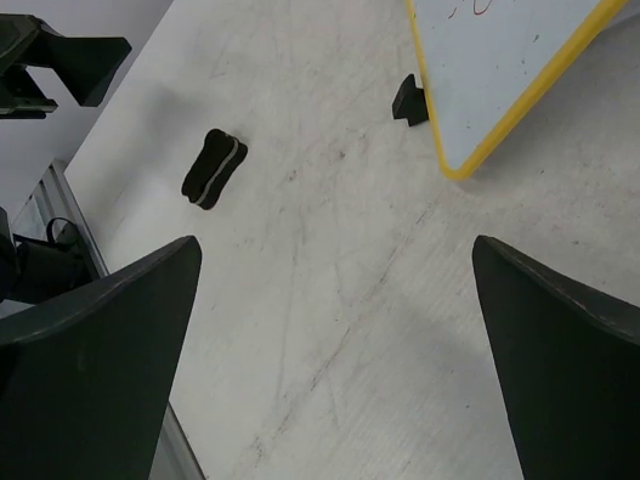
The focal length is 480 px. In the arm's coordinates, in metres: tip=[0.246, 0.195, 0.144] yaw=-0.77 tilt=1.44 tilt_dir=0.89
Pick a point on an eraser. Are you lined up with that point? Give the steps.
Eraser: at (214, 168)
Going straight down, the gripper lands at: (493, 334)
Offset right in the picture ~ -0.221 m
Offset up in the picture ~ 0.177 m
Picture right, in the arm's axes = (cos(yaw), sin(yaw)) = (cos(-0.77), sin(-0.77)) = (0.718, -0.696)
Picture up, in the arm's axes = (-sin(yaw), cos(yaw)) = (0.696, 0.718)
Move = offset right * picture right + offset up * picture up = -0.221 * (0.718, -0.696) + 0.177 * (0.696, 0.718) = (-0.035, 0.281) m
New position = tip + move = (0.246, 0.195) + (-0.035, 0.281) = (0.211, 0.476) m
Distance to move = sqrt((-0.035)**2 + 0.281**2) = 0.283 m
Lined up (within 0.02 m)? 0.283 >= 0.02, so no
